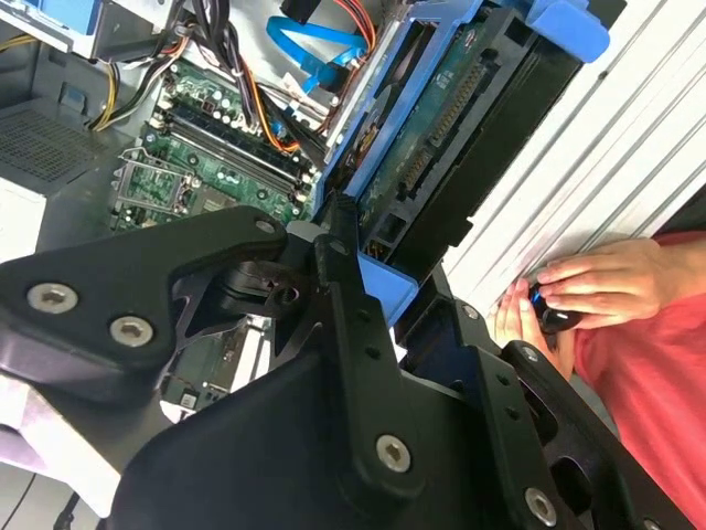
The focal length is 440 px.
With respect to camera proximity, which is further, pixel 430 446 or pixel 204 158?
pixel 204 158

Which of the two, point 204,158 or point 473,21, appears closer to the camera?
point 473,21

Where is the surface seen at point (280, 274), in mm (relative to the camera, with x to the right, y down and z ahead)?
(-17, 3, 107)

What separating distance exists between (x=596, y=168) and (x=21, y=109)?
54.8 centimetres

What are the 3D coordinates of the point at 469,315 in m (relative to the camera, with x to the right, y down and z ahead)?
(0.033, 0.015, 0.122)

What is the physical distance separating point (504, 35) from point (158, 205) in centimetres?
41.9

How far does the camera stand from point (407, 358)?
0.125 m

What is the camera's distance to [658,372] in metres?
0.617

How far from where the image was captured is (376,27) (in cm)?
34.3

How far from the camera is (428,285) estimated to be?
13.6 centimetres

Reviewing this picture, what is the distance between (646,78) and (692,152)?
0.102m

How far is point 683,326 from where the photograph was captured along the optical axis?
0.598 metres

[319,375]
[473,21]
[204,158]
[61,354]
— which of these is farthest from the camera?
[204,158]

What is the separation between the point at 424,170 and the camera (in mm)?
120

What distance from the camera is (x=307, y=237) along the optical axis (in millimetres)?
119

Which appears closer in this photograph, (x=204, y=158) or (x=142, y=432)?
(x=142, y=432)

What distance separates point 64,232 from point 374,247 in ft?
1.111

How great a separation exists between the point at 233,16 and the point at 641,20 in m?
0.366

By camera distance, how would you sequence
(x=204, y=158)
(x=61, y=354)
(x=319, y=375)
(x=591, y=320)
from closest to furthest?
(x=61, y=354)
(x=319, y=375)
(x=204, y=158)
(x=591, y=320)

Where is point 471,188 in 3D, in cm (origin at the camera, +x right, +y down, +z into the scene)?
(3.3, -2.0, 11.9)

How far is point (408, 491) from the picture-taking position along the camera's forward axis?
0.059m

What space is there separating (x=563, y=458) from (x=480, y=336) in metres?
0.033

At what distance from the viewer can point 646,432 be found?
2.037ft
